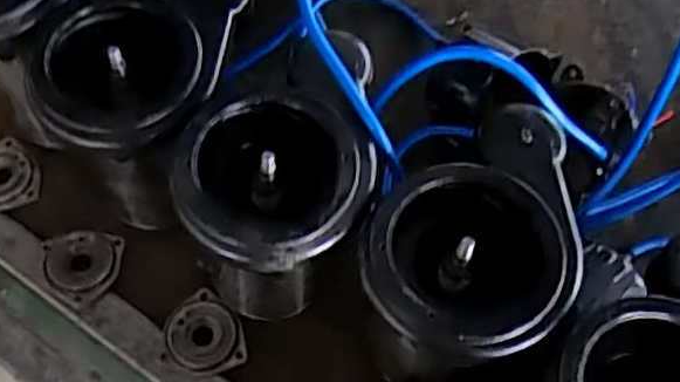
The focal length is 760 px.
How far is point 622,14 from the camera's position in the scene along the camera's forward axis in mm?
751

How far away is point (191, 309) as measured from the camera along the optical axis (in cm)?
58.6

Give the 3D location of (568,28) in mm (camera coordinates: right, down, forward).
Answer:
(219, -156, 744)

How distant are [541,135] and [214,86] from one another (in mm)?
210

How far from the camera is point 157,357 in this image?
1.902 ft

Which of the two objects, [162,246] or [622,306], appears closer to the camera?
[622,306]

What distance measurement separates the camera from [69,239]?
607 mm

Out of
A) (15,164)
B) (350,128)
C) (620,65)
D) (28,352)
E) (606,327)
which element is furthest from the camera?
(620,65)

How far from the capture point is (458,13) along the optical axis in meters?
0.746

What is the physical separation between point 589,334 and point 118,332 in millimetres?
360

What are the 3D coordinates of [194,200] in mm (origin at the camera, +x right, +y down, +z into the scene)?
(-86, 6, 444)

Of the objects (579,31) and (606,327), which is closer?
(606,327)

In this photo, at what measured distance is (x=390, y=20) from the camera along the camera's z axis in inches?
29.12

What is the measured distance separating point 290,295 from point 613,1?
43.8cm

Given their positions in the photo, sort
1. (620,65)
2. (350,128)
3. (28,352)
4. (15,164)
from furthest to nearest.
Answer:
(620,65) → (15,164) → (28,352) → (350,128)

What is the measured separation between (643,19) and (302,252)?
48.3 centimetres

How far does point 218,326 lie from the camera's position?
1.916 ft

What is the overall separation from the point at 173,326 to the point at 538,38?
17.17 inches

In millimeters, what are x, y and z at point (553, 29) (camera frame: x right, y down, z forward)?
(204, -155, 743)

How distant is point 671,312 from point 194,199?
27.4cm

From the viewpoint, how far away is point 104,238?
0.616 metres

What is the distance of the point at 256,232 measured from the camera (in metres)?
0.432

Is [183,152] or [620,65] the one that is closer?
[183,152]
